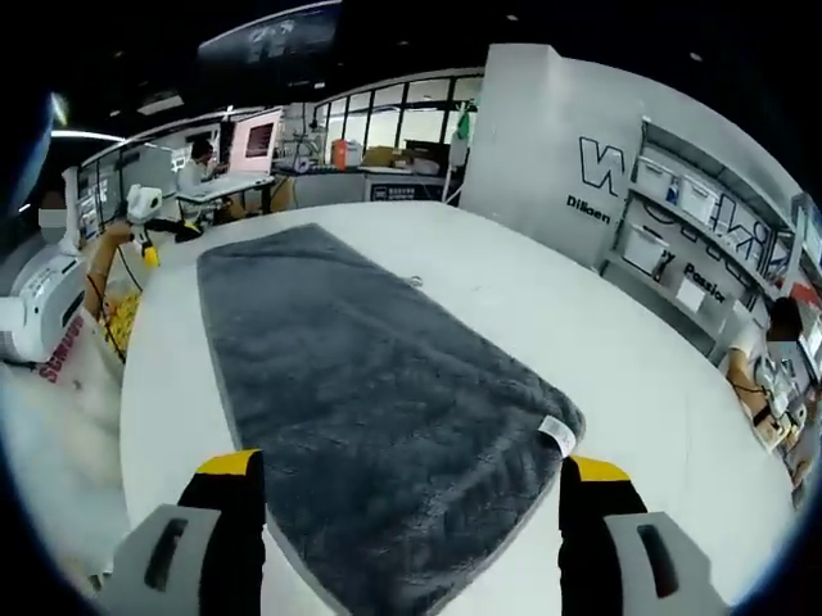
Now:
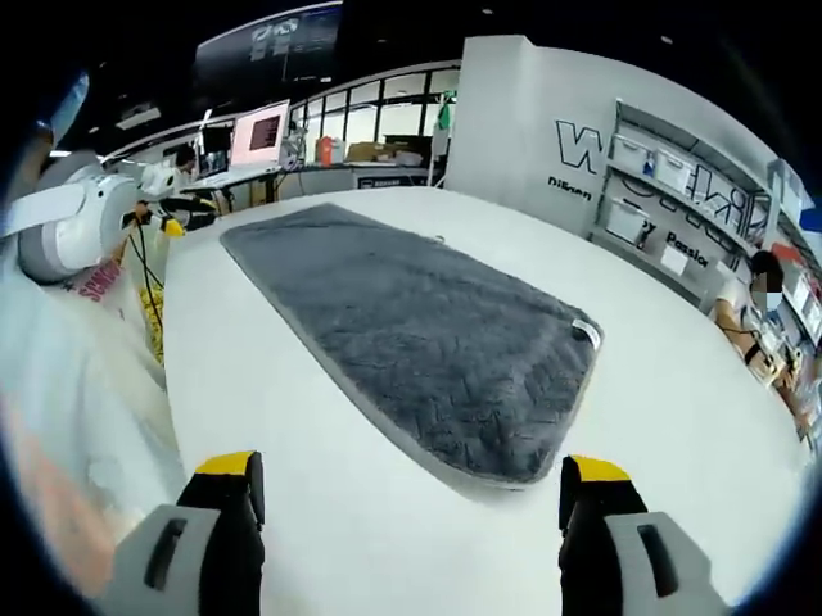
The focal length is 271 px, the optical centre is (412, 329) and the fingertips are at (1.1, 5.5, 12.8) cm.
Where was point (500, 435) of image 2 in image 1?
[387, 576]
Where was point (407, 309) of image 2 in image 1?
[341, 395]
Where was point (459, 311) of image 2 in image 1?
[402, 400]
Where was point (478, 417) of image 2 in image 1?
[368, 554]
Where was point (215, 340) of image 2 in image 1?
[159, 400]
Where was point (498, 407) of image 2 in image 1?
[394, 548]
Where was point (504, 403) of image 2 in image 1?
[402, 544]
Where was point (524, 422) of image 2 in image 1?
[420, 568]
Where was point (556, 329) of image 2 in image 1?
[519, 431]
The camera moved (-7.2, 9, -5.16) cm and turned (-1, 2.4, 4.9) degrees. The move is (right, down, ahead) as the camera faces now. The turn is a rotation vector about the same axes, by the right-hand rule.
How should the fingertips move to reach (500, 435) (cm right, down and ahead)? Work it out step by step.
Match in image 1: (387, 576)
Lens distortion: too large to triangulate
Depth by eye ≈ 18.0 cm
Right of the camera ≈ 6.4 cm
Down from the camera ≈ 7.7 cm
From the fingertips = (right, down, depth) − fingertips = (6.4, 7.7, 18.0) − (1.1, 5.5, 12.8) = (5.3, 2.2, 5.2) cm
Between the fingers? no
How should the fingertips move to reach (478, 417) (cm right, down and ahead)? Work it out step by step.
Match in image 1: (368, 554)
Lens distortion: too large to triangulate
Depth by eye ≈ 19.3 cm
Right of the camera ≈ 4.9 cm
Down from the camera ≈ 6.6 cm
From the fingertips = (right, down, depth) − fingertips = (4.9, 6.6, 19.3) − (1.1, 5.5, 12.8) = (3.8, 1.1, 6.5) cm
Between the fingers? no
